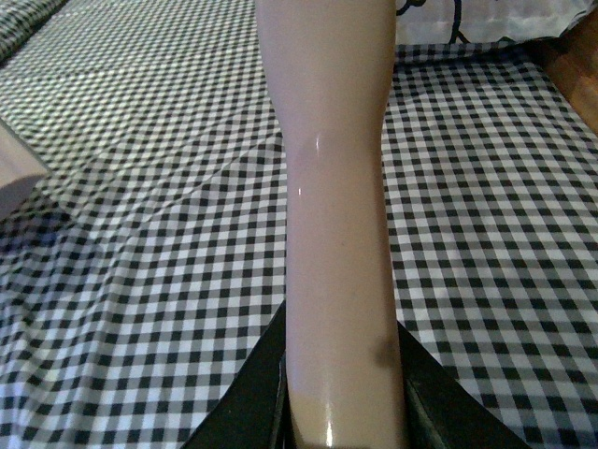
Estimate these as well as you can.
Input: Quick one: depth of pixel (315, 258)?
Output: From the lens, pixel (315, 258) is about 7.8 centimetres away.
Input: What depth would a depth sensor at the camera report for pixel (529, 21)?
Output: The range from the camera to pixel (529, 21) is 43.9 centimetres.
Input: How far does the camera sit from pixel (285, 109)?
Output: Pixel (285, 109) sits 9.5 centimetres from the camera.
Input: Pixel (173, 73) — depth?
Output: In camera coordinates, pixel (173, 73) has a depth of 66.3 centimetres.
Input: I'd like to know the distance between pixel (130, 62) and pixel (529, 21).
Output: The distance from pixel (130, 62) to pixel (529, 21) is 66.8 centimetres.
